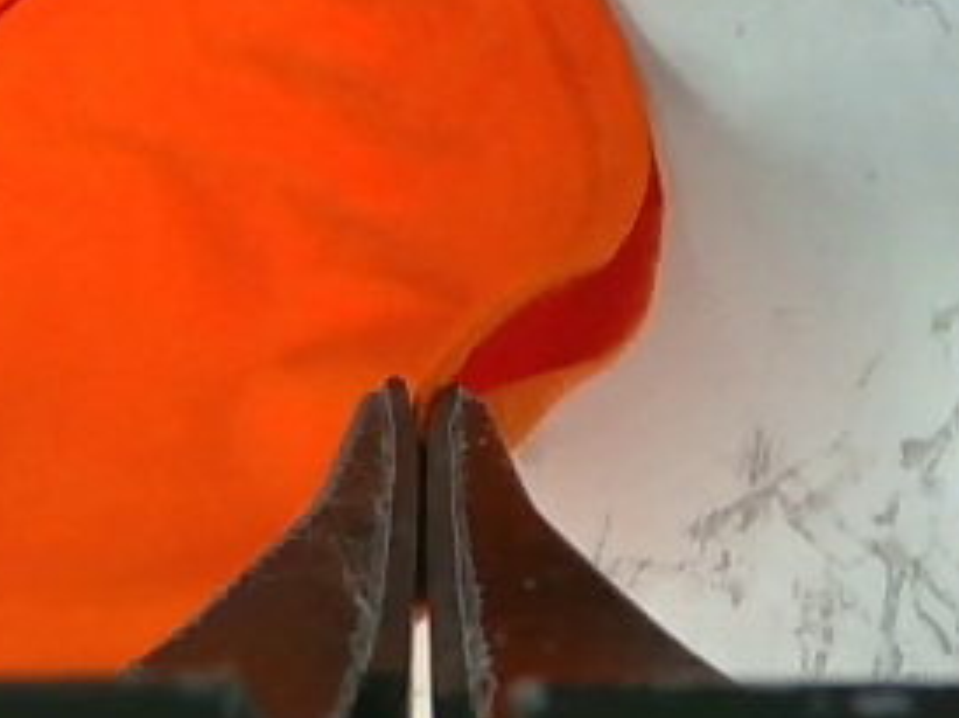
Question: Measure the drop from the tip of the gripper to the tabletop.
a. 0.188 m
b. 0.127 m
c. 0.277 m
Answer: b.

